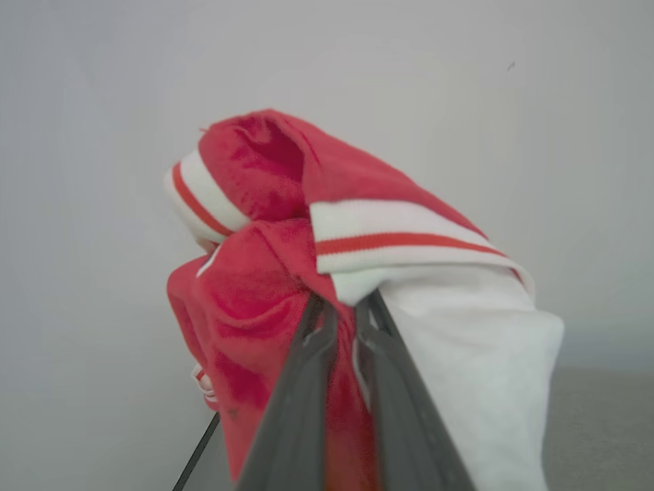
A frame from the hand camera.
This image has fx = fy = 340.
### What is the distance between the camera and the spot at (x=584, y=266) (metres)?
Close to 0.401 metres.

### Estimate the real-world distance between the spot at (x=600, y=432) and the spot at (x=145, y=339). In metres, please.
Best guess: 0.698 metres.

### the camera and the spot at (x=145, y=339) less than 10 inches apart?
Nope.

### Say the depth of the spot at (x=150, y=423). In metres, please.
Roughly 0.669 metres from the viewpoint.

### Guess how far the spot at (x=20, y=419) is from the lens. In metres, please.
It's roughly 0.475 metres from the lens.

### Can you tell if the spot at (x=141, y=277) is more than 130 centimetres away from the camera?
Nope.

